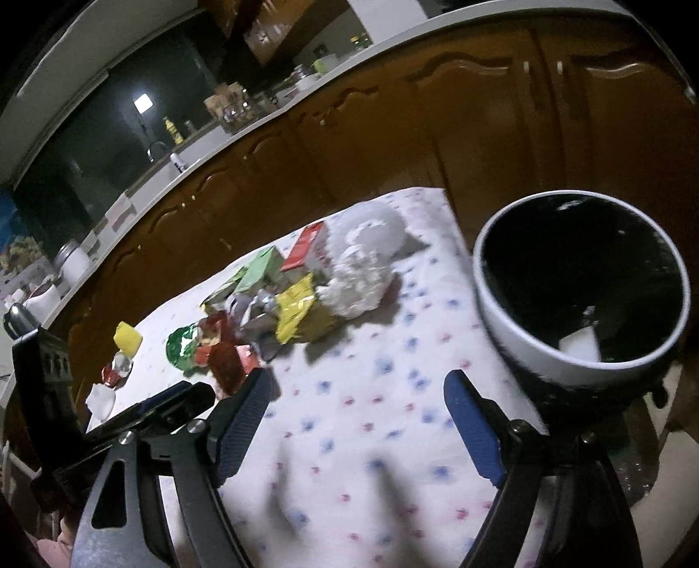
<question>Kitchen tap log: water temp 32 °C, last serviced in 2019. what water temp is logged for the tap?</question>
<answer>The logged water temp is 32 °C.</answer>
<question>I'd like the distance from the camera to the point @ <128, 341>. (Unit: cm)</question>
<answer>46.2 centimetres</answer>
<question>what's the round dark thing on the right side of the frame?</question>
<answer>It's a black-lined bin with a pale rim.</answer>
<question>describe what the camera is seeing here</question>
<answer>A gripper is over a spotted table cover with a pile of crumpled wrappers and small boxes, an open bin beside it and kitchen cabinets and a counter behind.</answer>
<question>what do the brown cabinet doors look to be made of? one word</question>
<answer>Wood</answer>
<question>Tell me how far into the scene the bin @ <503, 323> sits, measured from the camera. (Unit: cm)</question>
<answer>15.1 centimetres</answer>
